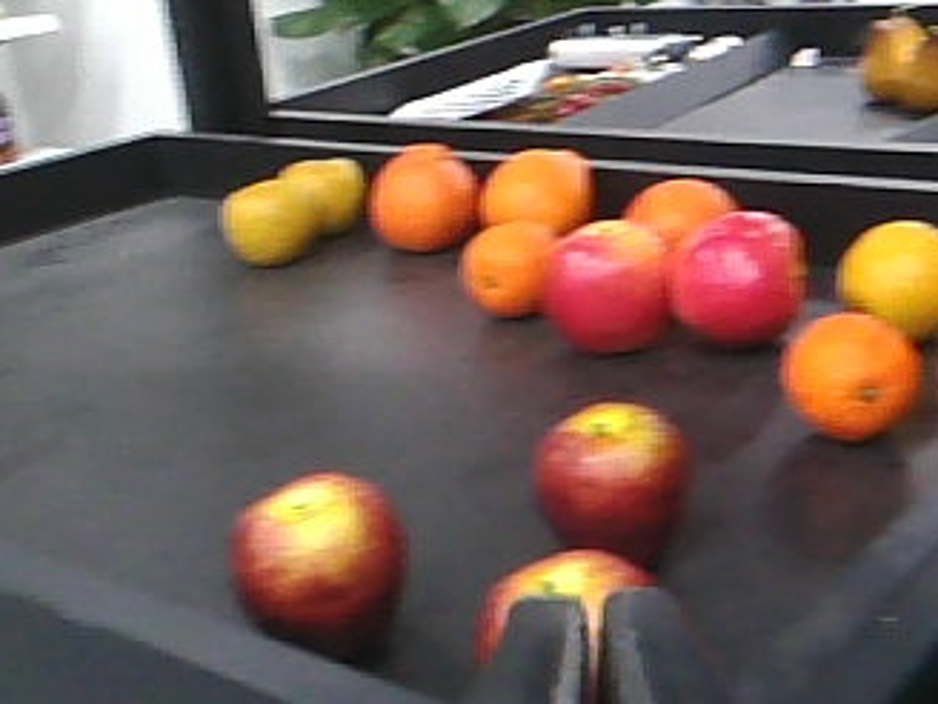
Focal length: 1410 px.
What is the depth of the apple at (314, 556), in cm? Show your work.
Actual size ≈ 7.9 cm
Edge pixels: (232, 529), (400, 585)
Apparent size = √((400 - 232)² + (585 - 529)²) = 177 px
Depth = focal length · actual size / apparent size = 1410 · 7.9 / 177 = 62.9 cm
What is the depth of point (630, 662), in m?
0.103
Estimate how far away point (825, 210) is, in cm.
112.7
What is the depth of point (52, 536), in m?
0.813
